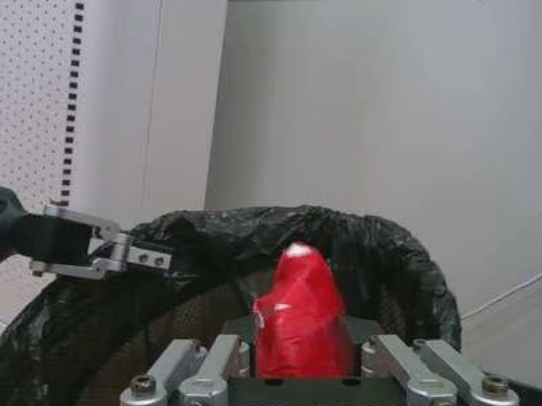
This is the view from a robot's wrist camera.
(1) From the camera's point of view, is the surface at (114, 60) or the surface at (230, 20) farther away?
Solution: the surface at (230, 20)
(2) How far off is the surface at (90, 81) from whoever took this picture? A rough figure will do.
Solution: 66 centimetres
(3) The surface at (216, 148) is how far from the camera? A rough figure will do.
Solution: 115 centimetres
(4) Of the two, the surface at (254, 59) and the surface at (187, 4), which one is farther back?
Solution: the surface at (254, 59)
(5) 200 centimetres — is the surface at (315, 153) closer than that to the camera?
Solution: yes
